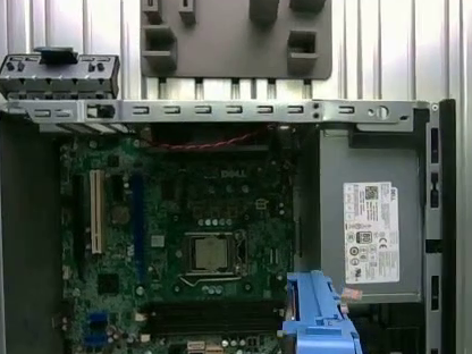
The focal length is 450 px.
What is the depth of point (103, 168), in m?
0.46
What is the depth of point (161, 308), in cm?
46.9
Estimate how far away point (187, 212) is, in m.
0.47
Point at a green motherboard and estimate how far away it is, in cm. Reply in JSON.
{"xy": [179, 237], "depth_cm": 47.1}
